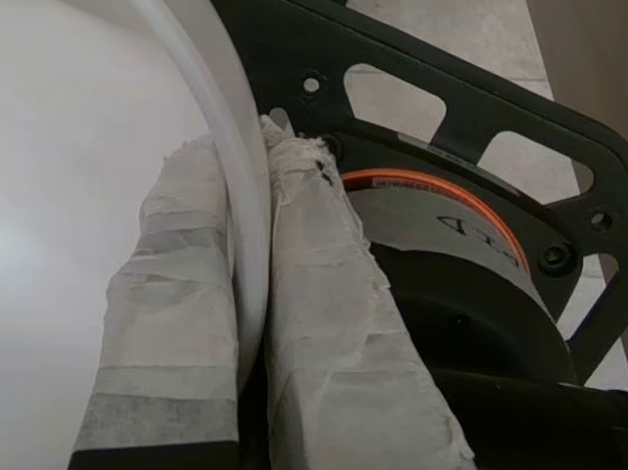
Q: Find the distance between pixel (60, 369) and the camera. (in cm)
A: Somewhere near 18.6 cm.
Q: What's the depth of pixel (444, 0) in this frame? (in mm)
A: Estimated at 1113 mm.
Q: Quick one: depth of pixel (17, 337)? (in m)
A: It's about 0.186 m away.
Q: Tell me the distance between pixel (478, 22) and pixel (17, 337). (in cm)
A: Looks like 105.1 cm.
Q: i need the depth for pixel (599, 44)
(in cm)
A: Around 63.1 cm.
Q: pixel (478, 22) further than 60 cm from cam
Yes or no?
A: yes
